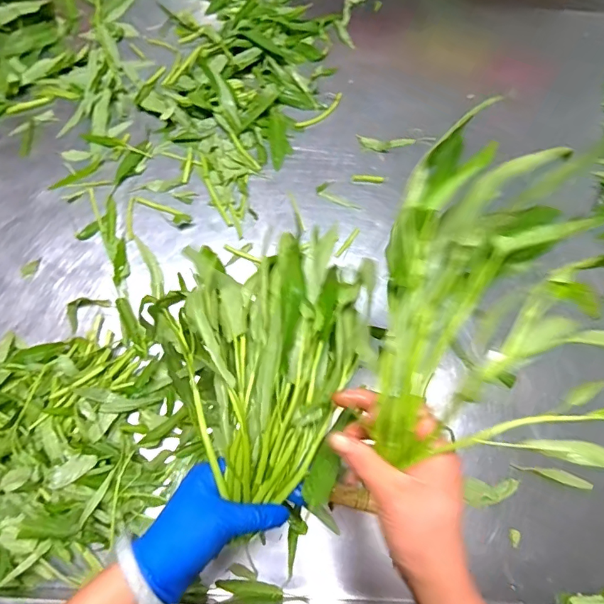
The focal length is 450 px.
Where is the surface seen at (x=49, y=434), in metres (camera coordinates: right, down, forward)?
(-0.302, 0.158, 0.543)

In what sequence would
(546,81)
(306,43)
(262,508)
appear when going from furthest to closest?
1. (546,81)
2. (306,43)
3. (262,508)

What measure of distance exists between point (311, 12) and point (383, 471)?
782 millimetres

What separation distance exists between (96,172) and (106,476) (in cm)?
44.5

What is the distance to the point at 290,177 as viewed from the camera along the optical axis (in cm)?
71.2

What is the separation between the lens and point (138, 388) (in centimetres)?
58.9

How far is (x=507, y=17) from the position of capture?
892 millimetres

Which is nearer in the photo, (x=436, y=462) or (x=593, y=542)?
(x=436, y=462)

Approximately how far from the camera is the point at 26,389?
0.566 metres

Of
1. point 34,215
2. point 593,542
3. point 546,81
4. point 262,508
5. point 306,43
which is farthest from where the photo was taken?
point 546,81

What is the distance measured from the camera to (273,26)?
0.762 metres

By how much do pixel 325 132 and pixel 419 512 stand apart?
1.970 ft

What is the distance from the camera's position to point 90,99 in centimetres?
72.9

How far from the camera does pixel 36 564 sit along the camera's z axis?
0.535 meters

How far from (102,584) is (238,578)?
257 millimetres

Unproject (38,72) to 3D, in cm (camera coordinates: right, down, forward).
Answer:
(-43.3, -37.7, 74.6)

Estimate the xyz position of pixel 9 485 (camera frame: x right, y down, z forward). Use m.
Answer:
(-0.337, 0.212, 0.524)

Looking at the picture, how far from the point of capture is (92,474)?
53.2cm

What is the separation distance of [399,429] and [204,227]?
18.45 inches

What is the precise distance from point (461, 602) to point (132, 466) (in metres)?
0.408

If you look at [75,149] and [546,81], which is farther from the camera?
[546,81]

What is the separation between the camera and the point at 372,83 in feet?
2.507

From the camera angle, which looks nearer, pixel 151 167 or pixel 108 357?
pixel 108 357
